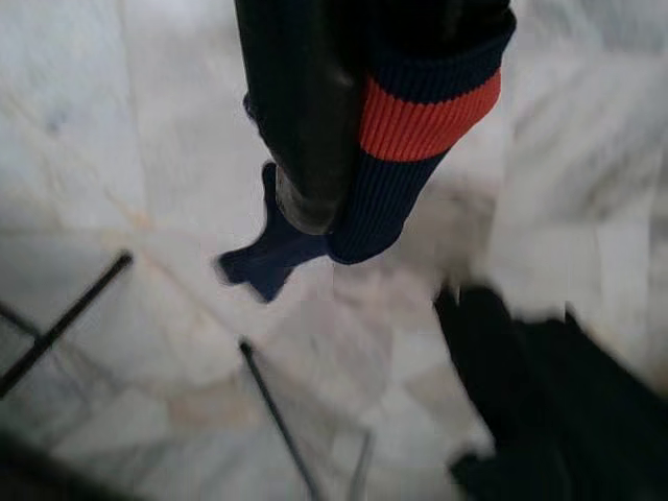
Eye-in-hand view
- Depth estimate for pixel (340, 359), please. Roughly is fine.
- About 35 inches
- I'm trying to figure out if pixel (69, 388) or pixel (428, 432) is closer to the camera. Which?
- Pixel (69, 388)
- What's the 3D distance pixel (340, 359) to pixel (42, 81)? Roughly is fine.
- About 28 inches
- Who is nearer to the camera, pixel (361, 242) or pixel (623, 183)?
- Pixel (361, 242)
- Estimate how far pixel (69, 388) lies from pixel (623, 183) in the physical scene. Roughly is fine.
- About 47 inches
